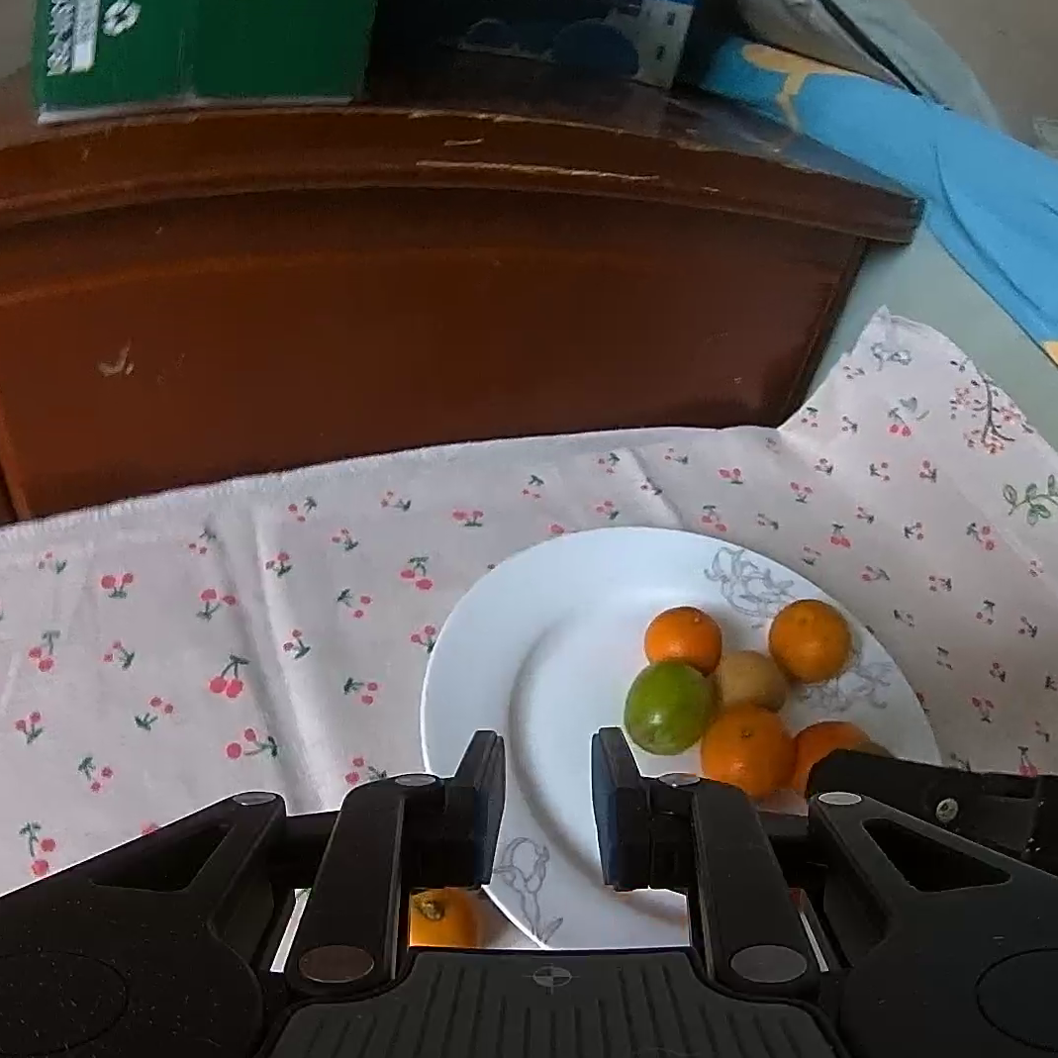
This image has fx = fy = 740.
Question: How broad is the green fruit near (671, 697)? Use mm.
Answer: About 30 mm across.

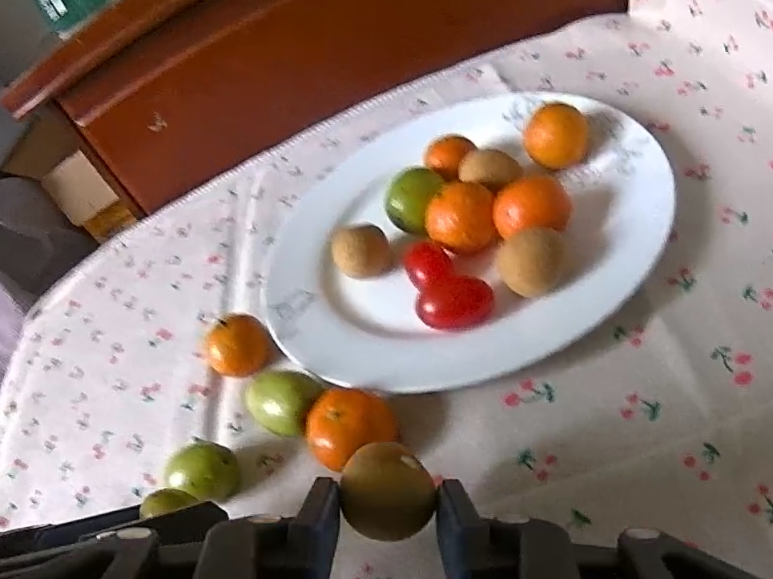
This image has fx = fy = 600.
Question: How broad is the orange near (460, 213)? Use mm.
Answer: About 30 mm across.

